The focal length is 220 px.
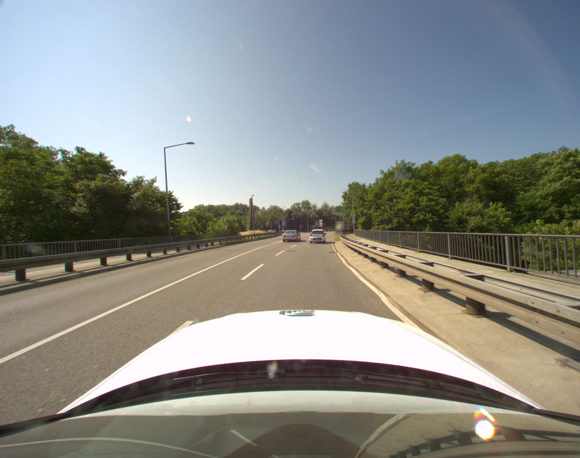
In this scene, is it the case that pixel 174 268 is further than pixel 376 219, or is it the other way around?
pixel 376 219

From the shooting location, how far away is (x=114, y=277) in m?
7.18

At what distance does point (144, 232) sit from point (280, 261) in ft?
54.0

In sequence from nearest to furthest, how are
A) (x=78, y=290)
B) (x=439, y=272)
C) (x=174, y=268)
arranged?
(x=439, y=272) < (x=78, y=290) < (x=174, y=268)

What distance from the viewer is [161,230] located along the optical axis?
19561 mm

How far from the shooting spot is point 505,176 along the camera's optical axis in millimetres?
46186

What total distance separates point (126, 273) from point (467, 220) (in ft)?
133

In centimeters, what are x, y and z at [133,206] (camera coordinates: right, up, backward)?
(-1269, 168, -1720)

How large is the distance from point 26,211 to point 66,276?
1252 cm

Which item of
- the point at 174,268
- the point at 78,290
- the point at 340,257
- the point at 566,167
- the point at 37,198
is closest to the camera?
the point at 78,290

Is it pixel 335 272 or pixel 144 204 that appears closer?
pixel 335 272

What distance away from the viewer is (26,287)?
19.1 feet

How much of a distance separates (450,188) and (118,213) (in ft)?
186

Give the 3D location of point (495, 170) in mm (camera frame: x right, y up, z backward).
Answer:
(45433, 12758, -49041)

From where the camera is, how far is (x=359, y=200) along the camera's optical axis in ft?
129

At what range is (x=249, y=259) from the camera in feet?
35.7

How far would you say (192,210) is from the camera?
103 ft

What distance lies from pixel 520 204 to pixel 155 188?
6125 centimetres

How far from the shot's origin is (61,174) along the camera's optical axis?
17188mm

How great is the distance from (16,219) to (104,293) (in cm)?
1441

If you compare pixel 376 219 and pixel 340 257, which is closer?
pixel 340 257

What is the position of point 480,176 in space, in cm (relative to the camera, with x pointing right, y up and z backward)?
(3462, 938, -4038)

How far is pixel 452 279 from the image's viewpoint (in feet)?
11.5
